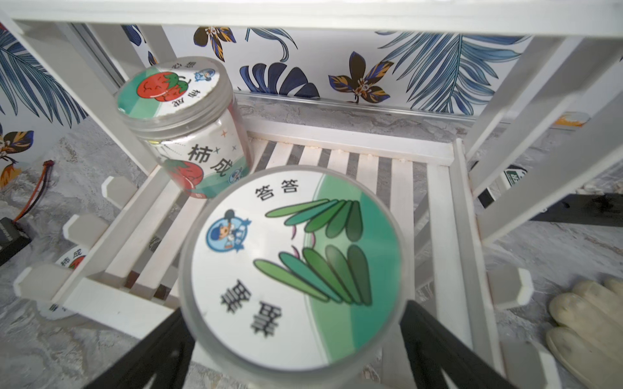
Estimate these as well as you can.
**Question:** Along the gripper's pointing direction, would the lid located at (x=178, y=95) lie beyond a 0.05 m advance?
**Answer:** Yes.

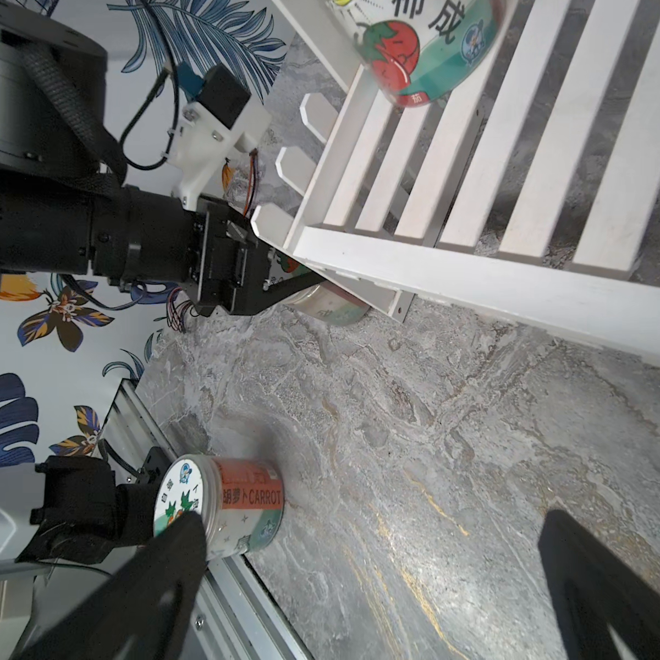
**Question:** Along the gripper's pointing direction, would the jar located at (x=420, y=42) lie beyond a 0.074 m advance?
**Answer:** Yes.

